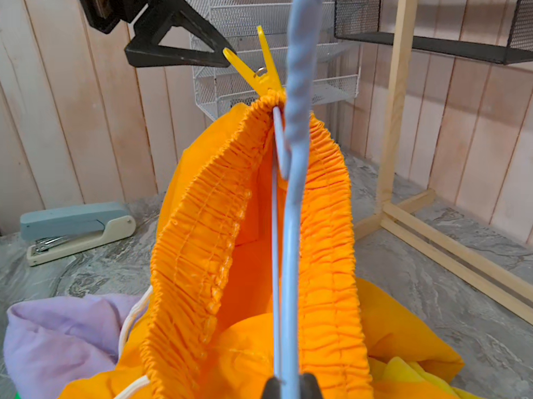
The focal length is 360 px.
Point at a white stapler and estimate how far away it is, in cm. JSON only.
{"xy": [67, 230], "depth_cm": 53.2}
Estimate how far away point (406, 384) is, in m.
0.206
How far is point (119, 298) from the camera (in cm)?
32.9
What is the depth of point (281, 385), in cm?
8.2
